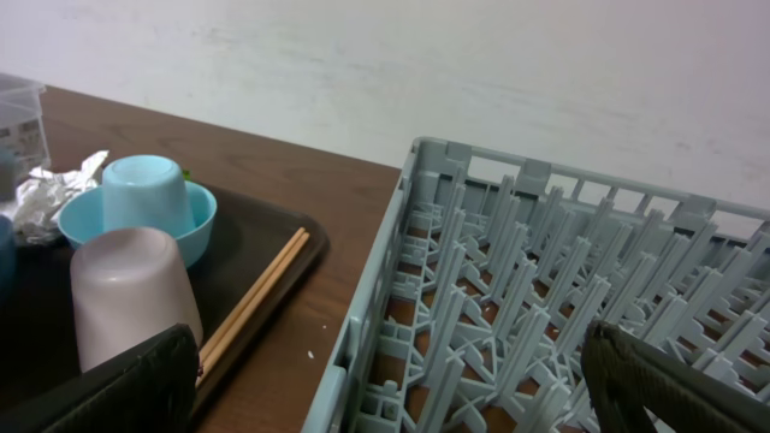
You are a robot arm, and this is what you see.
Query: Measured horizontally, which side edge of the photo is a shorter distance from the white cup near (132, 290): left or right? Return JSON.
Result: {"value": "left"}
Query: If you push the white cup toward the centre of the photo, on which side of it are you, left or right? Return JSON.
Result: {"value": "left"}
Query: Turning the camera which way, left or right, would fail to move the black tray near (255, 226) toward the centre of the frame? Return JSON.
Result: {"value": "right"}
Query: To centre the light blue bowl near (81, 226) in the next shot, should the wrist yaw right or left? Return JSON.
Result: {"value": "left"}
